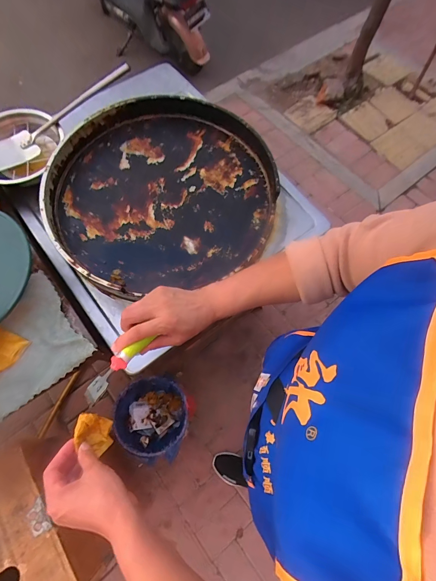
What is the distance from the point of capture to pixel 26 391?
59.6 centimetres

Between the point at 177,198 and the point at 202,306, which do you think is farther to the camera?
the point at 177,198

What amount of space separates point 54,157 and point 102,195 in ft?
0.452

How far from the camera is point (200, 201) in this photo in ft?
2.539

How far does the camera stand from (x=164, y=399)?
115.8cm

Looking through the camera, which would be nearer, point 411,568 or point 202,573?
point 411,568

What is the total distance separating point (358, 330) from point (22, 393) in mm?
623

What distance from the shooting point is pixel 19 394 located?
0.592 meters

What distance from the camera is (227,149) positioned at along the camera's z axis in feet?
2.726

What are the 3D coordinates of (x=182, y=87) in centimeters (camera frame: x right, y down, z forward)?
(-10.9, -62.0, 94.3)

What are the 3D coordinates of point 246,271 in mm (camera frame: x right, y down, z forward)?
(41, -27, 446)

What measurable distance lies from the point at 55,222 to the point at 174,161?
1.101 ft

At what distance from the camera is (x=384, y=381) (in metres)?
0.203

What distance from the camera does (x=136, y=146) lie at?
0.827 meters

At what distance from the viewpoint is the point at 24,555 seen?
0.559 meters

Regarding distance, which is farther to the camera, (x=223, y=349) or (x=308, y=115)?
(x=308, y=115)

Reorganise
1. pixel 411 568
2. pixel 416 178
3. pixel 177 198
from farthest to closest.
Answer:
pixel 416 178
pixel 177 198
pixel 411 568

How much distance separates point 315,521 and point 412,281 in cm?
16.9

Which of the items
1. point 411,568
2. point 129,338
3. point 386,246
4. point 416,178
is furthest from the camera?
point 416,178

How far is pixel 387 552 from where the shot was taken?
0.518ft

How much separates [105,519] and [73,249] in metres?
0.558

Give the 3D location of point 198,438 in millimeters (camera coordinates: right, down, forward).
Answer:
(-78, 604, 1260)

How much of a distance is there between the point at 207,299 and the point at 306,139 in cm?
208.3
